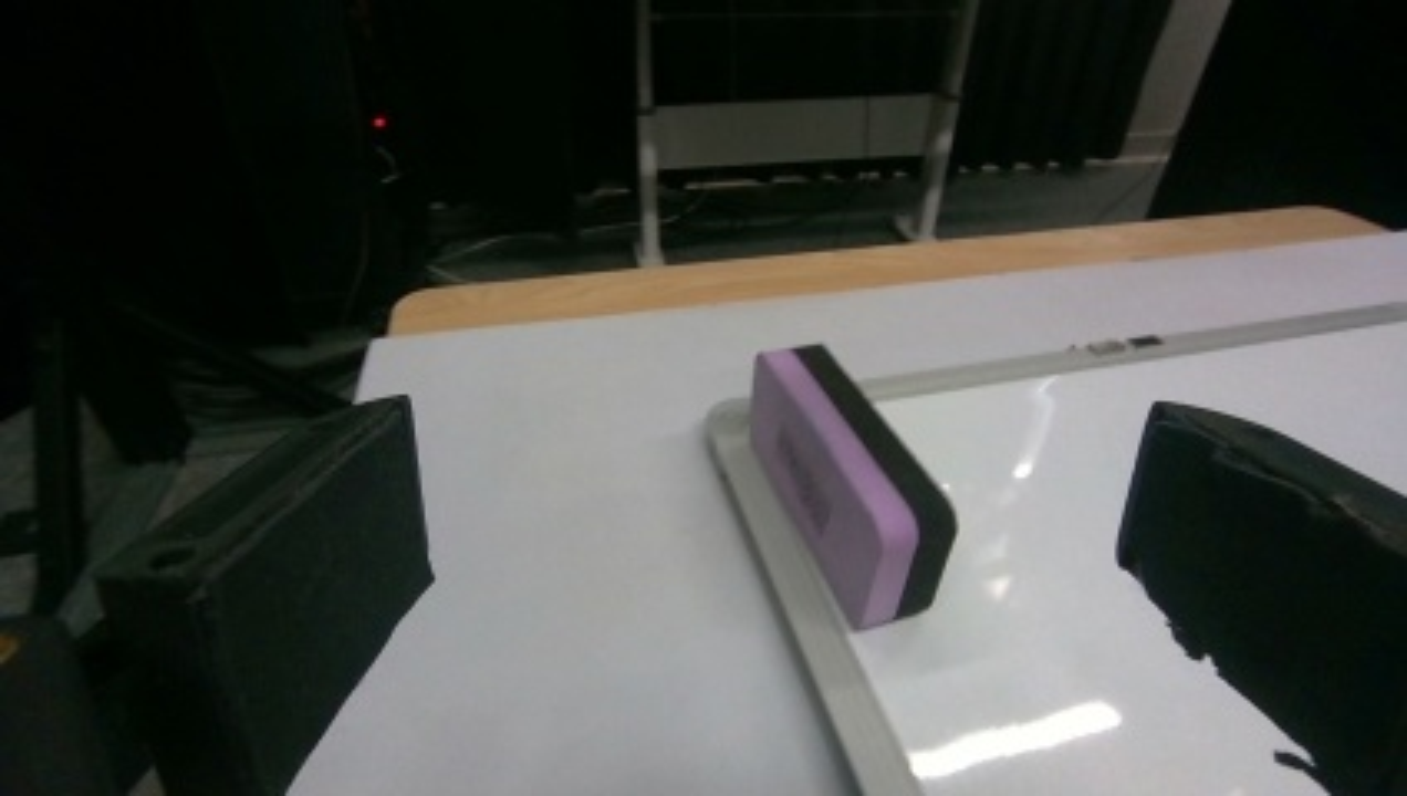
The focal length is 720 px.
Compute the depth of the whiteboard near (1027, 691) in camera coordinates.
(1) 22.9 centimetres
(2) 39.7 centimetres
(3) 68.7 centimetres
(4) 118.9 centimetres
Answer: 1
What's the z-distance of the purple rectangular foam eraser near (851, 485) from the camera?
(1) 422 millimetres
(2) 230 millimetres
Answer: 2
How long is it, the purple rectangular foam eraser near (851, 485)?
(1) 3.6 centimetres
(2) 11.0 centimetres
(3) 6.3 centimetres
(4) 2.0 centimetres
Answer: 2
